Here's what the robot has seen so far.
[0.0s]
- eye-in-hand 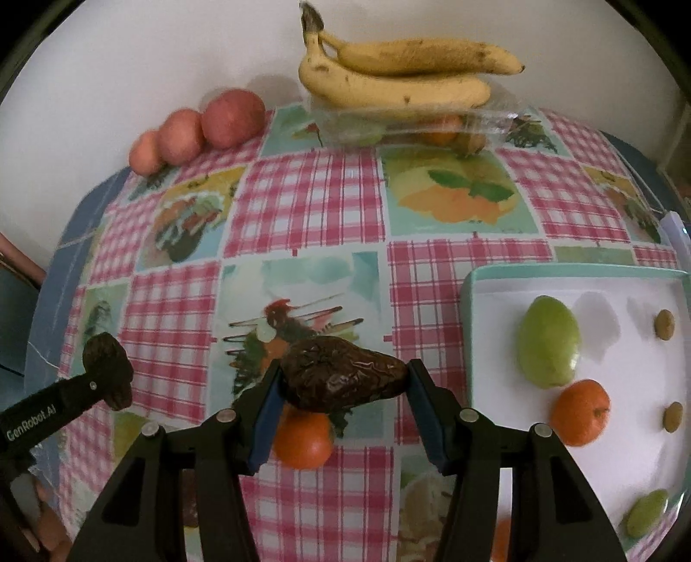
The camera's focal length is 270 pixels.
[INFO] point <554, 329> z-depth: 9.9 cm.
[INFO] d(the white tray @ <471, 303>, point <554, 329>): 4.7 cm.
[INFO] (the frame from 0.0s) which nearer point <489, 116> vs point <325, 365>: Point <325, 365>.
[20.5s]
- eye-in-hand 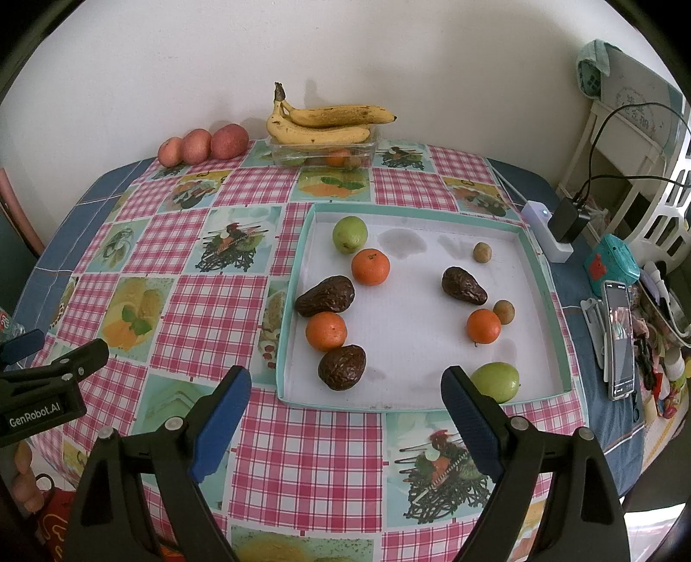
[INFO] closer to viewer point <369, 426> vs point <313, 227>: Point <369, 426>.
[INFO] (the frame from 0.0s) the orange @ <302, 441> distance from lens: 10.8 cm.
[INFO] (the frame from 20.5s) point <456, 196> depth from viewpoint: 36.4 cm.
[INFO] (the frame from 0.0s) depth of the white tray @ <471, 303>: 11.5 cm.
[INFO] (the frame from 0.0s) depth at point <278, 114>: 27.4 cm.
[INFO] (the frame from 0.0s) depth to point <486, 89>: 15.3 cm.
